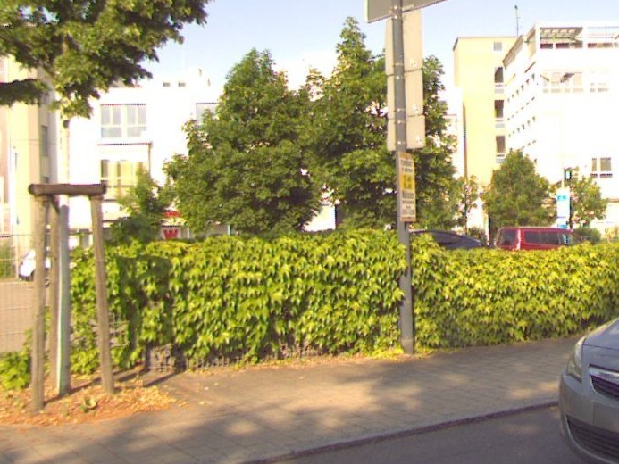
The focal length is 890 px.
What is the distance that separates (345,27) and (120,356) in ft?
39.5

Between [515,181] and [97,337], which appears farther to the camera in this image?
[515,181]

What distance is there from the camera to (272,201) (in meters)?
25.3

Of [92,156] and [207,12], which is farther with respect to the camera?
[92,156]

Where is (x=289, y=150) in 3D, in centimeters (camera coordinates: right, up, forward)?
(-48, 217, 2476)

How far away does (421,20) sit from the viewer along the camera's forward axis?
9147 mm

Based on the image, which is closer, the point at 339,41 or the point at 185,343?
the point at 185,343

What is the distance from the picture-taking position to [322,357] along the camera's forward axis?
8.89m

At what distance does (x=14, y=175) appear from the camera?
2487 inches

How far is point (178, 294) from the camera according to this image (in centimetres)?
809

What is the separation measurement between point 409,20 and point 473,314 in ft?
10.4

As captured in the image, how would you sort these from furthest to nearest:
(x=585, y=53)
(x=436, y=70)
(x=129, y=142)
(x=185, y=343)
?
(x=585, y=53) → (x=129, y=142) → (x=436, y=70) → (x=185, y=343)

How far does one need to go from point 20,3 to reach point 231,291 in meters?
2.93

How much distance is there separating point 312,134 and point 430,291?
9745 mm

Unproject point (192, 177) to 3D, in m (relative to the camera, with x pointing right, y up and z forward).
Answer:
(-3.27, 1.53, 26.14)

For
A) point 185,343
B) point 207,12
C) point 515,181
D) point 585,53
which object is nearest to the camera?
point 207,12

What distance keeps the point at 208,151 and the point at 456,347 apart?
18.3 meters

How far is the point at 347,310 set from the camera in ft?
29.4

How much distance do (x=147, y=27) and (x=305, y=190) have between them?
19.5 meters

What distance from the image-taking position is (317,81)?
18.9 metres

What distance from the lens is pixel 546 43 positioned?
77.1m

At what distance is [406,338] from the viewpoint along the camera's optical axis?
9252 millimetres

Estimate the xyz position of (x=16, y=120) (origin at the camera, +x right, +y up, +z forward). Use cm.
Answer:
(-1943, 732, 6304)
